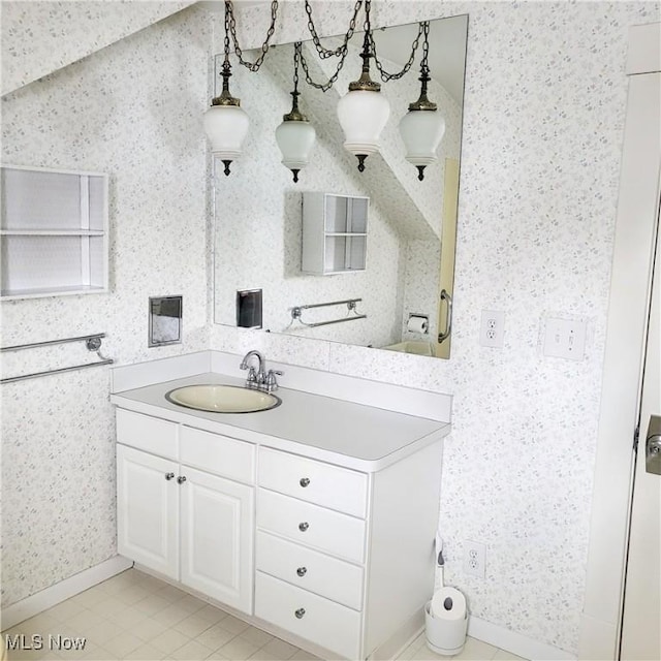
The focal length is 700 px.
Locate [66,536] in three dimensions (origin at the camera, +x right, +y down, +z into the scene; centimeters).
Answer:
(-101, 79, 268)

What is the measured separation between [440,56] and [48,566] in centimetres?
232

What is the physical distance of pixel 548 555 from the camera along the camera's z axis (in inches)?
92.0

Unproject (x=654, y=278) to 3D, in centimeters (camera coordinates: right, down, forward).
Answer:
(96, -15, 207)

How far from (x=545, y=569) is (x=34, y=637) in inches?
70.2

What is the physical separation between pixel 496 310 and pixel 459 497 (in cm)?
69

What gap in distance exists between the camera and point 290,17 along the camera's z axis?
270 cm

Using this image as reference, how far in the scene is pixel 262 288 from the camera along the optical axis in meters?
2.94

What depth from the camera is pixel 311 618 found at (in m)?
2.27

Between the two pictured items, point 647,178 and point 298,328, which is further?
point 298,328

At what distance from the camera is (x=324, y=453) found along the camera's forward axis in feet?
7.08

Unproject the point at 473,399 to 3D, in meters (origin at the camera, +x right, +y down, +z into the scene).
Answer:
(0.50, 0.24, 2.44)

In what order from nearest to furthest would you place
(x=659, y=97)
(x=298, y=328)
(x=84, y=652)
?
(x=659, y=97) < (x=84, y=652) < (x=298, y=328)

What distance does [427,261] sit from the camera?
2465 millimetres

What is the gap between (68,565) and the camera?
2699mm

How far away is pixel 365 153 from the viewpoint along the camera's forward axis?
2.37m

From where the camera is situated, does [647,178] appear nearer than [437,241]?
Yes

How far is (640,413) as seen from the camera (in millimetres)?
2127

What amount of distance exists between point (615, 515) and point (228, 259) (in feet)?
5.95

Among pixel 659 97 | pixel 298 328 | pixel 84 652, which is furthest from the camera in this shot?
pixel 298 328

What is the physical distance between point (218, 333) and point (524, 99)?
1618 mm

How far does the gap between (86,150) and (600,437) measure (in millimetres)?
2036

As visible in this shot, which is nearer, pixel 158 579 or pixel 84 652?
pixel 84 652
